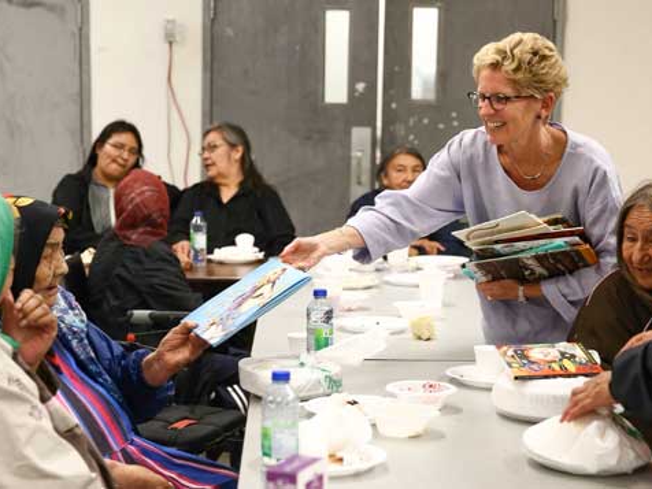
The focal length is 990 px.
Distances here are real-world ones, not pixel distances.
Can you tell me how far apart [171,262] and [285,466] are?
2605 mm

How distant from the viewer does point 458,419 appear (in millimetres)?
2349

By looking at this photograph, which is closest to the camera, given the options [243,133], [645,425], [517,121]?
[645,425]

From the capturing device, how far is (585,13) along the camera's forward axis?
675 cm

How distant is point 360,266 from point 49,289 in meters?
2.55

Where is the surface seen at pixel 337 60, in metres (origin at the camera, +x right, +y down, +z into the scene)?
(0.08, -1.28, 6.89)

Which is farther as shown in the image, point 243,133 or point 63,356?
point 243,133

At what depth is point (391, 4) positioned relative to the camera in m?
6.87

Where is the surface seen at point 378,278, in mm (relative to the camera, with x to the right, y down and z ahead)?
(245, 159, 4603)

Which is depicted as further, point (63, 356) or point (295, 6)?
point (295, 6)

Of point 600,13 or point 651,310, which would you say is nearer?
point 651,310

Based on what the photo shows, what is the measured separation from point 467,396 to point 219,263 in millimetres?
2887

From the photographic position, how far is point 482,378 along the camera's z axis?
264 cm

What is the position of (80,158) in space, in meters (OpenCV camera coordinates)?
(-1.72, -0.60, 6.91)

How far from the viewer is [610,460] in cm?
193

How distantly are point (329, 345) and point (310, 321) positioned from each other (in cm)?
10

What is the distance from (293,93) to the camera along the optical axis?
6.91 m

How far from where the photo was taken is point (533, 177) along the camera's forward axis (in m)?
2.89

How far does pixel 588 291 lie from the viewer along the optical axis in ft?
9.08

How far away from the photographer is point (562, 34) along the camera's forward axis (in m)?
6.75

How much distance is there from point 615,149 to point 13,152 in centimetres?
417

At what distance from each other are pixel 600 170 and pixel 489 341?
637mm

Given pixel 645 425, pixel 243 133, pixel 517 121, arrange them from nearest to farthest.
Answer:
pixel 645 425, pixel 517 121, pixel 243 133
